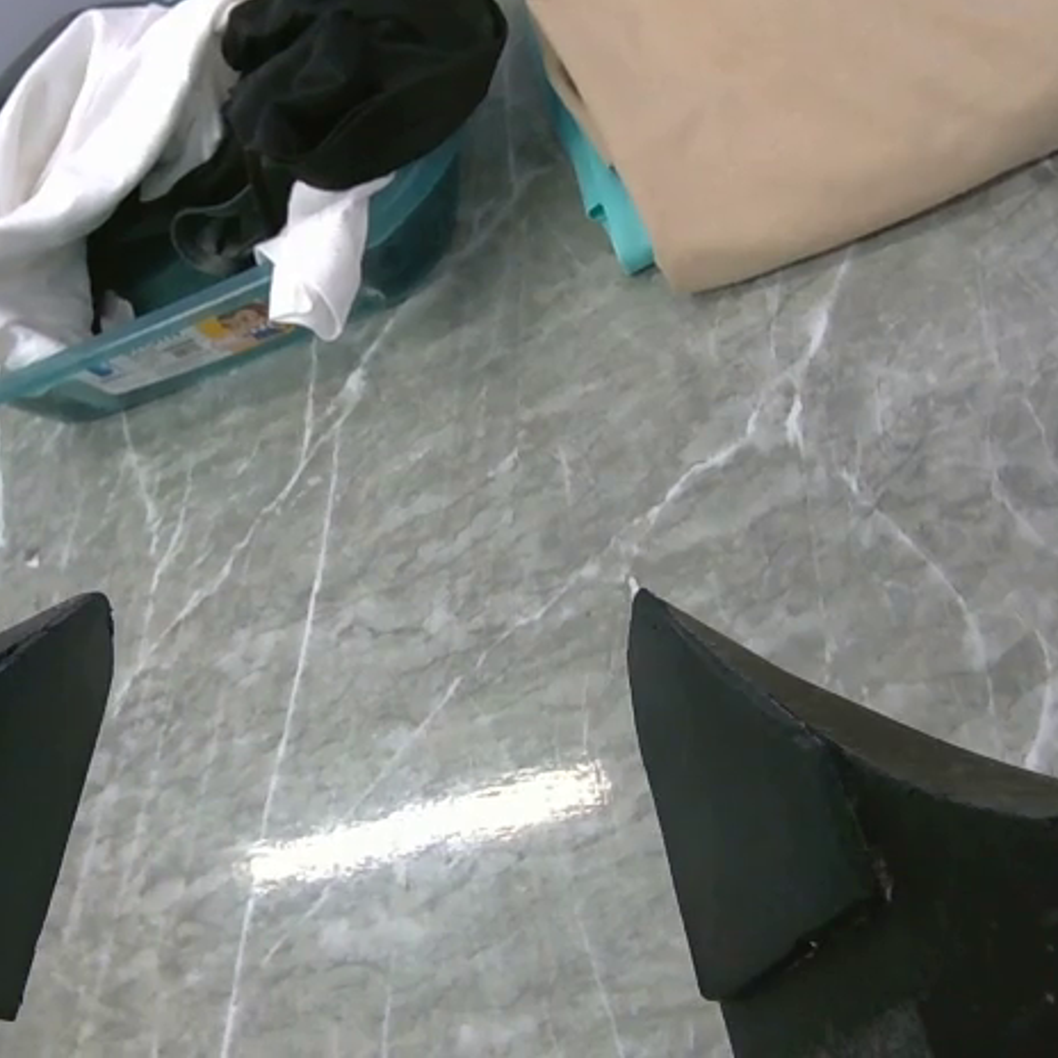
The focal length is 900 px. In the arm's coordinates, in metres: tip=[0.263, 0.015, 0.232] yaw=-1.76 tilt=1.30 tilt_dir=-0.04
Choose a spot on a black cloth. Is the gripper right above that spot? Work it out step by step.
Black cloth: at (365, 60)
Where the gripper would land: (683, 759)
Gap right in the image ≈ -0.075 m
Gap up in the image ≈ 0.281 m
Image right, in the arm's axes = (cos(yaw), sin(yaw)) = (cos(-1.76), sin(-1.76)) = (-0.188, -0.982)
Image up, in the arm's axes = (-sin(yaw), cos(yaw)) = (0.982, -0.188)
Move = gap right × image right + gap up × image up = -0.075 × (-0.188, -0.982) + 0.281 × (0.982, -0.188) = (0.290, 0.021) m
New position = tip + move = (0.263, 0.015) + (0.290, 0.021) = (0.553, 0.036) m
Distance to move = √(0.290² + 0.021²) = 0.291 m
Lined up (within 0.02 m)? 0.291 ≥ 0.02, so no
